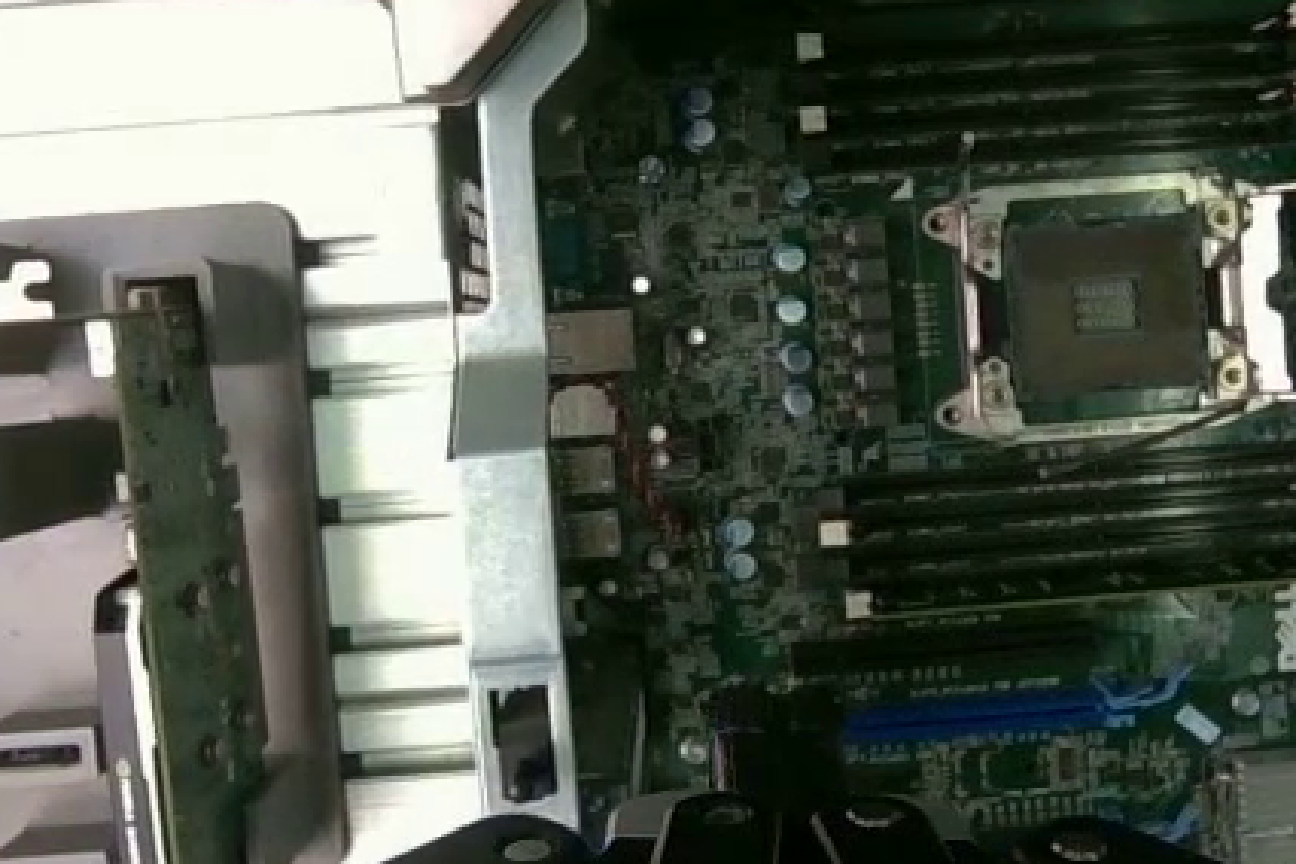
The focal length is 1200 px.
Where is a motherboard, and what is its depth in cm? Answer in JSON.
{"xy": [1063, 381], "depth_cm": 34.8}
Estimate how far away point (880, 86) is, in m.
0.34
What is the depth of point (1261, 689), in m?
0.35
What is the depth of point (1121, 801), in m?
0.35
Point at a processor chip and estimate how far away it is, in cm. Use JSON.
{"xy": [1105, 296], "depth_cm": 34.8}
